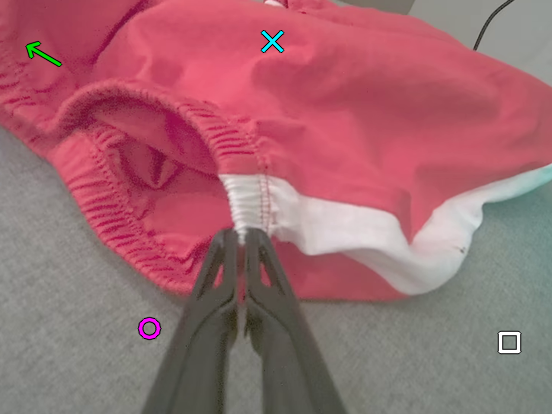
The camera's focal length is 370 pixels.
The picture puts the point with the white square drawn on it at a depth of 18.7cm.
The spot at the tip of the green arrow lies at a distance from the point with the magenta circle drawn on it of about 11.9cm.
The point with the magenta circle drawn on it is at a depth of 12.3cm.
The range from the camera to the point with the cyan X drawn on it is 16.2cm.
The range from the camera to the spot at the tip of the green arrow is 13.6cm.
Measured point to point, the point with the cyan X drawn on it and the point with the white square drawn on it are 18.0cm apart.
